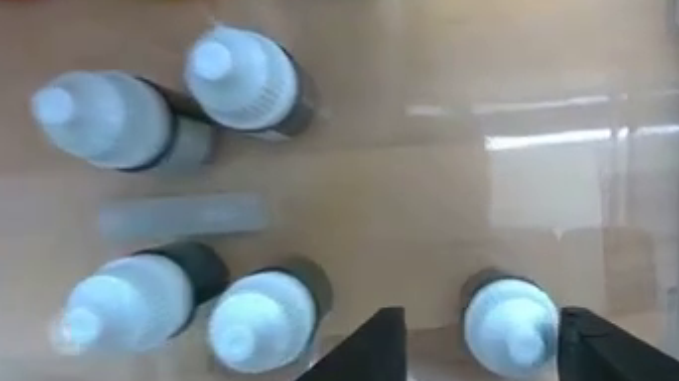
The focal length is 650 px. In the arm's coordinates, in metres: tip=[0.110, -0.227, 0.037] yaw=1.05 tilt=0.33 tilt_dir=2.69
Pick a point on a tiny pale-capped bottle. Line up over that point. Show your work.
Tiny pale-capped bottle: at (507, 324)
Going straight down, the gripper lands at: (490, 333)
Offset right in the image ≈ 0.003 m
Offset up in the image ≈ 0.001 m
Image right, in the arm's axes = (cos(yaw), sin(yaw)) = (cos(1.05), sin(1.05)) = (0.498, 0.867)
Image up, in the arm's axes = (-sin(yaw), cos(yaw)) = (-0.867, 0.498)
Move = offset right × image right + offset up × image up = 0.003 × (0.498, 0.867) + 0.001 × (-0.867, 0.498) = (0.001, 0.003) m
Target = tip + move = (0.110, -0.227) + (0.001, 0.003) = (0.111, -0.224) m
Length of the move = √(0.001² + 0.003²) = 0.003 m
Lined up before moving (within 0.02 m)? 0.003 < 0.02, so yes
